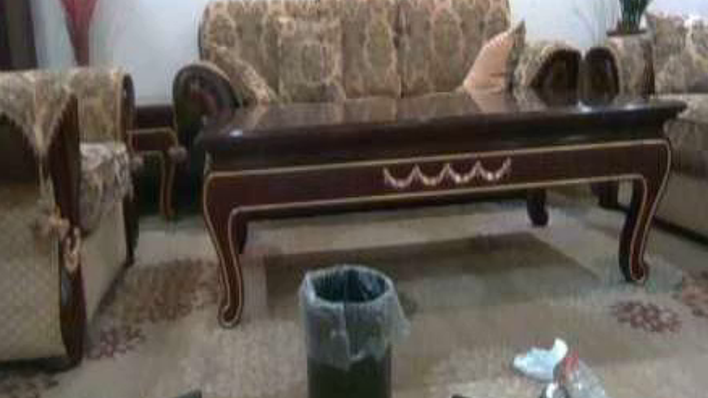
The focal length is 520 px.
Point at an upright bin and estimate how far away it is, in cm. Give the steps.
Pixel: (349, 350)
Opposite edges: (306, 354), (393, 349)
Size in the image = sqrt((393 - 306)^2 + (354 - 349)^2) = 87 px
Actual size: about 20.8 cm
Depth = focal length * actual size / size in the image = 520 * 20.8 / 87 = 124.3 cm
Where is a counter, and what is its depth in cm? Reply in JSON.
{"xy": [432, 152], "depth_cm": 177.5}
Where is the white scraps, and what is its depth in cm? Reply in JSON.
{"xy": [543, 363], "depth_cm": 143.2}
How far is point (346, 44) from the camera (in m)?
3.393
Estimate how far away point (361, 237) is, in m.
2.590
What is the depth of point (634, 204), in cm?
188.6
